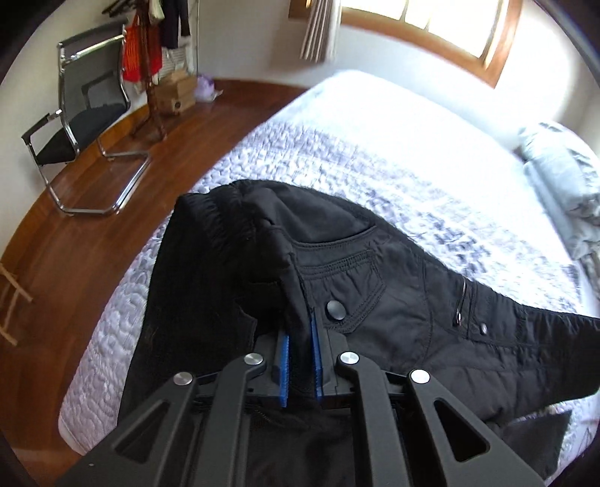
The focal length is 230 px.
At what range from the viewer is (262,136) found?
522 mm

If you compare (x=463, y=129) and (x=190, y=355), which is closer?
(x=190, y=355)

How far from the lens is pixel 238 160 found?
45.6cm

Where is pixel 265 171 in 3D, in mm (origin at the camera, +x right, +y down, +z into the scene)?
(-68, -168, 439)

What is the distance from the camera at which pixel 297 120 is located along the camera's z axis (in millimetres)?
583

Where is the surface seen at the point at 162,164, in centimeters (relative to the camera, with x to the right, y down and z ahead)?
(-91.1, -60.1, 124.8)

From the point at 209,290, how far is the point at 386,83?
1.407m

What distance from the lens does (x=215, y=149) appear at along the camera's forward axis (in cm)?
138.3

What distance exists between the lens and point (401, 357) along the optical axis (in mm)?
174

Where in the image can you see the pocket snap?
(335, 309)

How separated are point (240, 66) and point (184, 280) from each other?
2.508 metres

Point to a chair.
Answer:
(82, 124)

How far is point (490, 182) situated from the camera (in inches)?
22.73

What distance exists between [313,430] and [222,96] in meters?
2.694

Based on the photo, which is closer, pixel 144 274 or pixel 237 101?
pixel 144 274

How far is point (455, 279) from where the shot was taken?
0.824 feet

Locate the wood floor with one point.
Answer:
(75, 239)

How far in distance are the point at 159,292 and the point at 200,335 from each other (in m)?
0.042

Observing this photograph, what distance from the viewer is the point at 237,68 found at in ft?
5.565

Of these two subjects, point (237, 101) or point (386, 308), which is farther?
point (237, 101)
